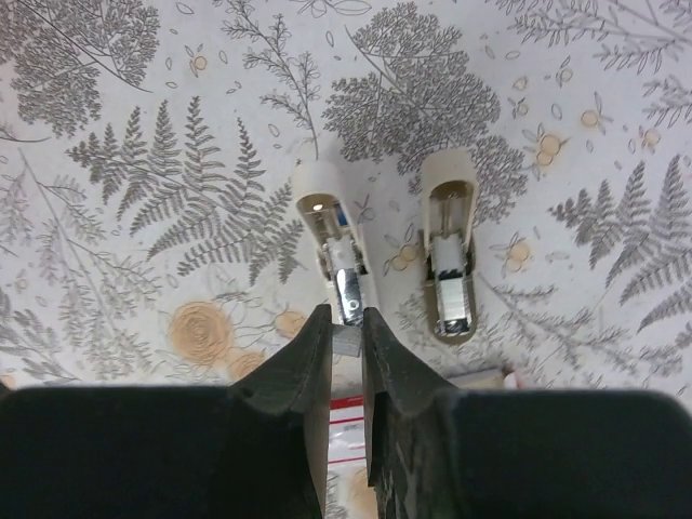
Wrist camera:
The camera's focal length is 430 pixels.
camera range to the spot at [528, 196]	23.1 centimeters
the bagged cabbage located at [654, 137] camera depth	not in view
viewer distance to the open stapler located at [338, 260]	22.5 centimeters
